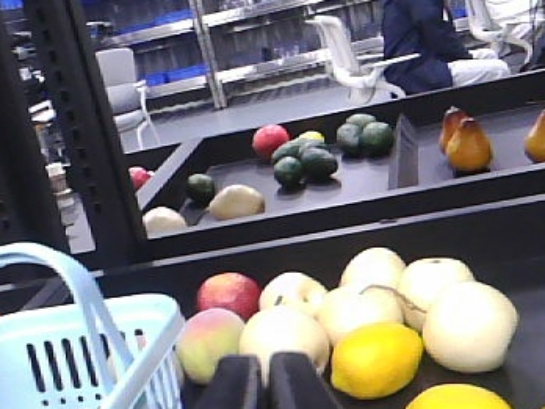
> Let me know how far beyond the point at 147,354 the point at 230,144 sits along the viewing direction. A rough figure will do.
roughly 123cm
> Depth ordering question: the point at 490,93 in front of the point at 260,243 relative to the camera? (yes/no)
no
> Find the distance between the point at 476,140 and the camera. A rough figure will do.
roughly 126cm
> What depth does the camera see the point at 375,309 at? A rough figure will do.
roughly 74cm
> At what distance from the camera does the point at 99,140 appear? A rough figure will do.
roughly 99cm
